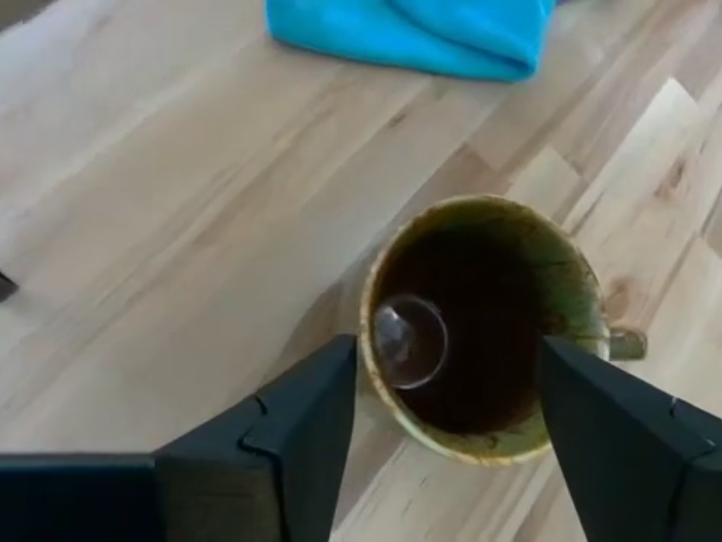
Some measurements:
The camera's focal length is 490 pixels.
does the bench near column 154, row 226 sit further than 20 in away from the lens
No.

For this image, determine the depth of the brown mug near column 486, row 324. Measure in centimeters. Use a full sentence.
Relative to the camera, the brown mug near column 486, row 324 sits at a depth of 25.6 cm.

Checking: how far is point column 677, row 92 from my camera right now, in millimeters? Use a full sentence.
Point column 677, row 92 appears at a camera distance of 382 mm.

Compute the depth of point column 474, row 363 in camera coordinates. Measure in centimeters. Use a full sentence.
In this image, the depth of point column 474, row 363 is roughly 26.4 cm.

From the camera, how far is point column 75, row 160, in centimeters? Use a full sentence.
Along the camera's viewing axis, point column 75, row 160 is 26.4 cm out.

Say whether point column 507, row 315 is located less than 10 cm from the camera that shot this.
No.

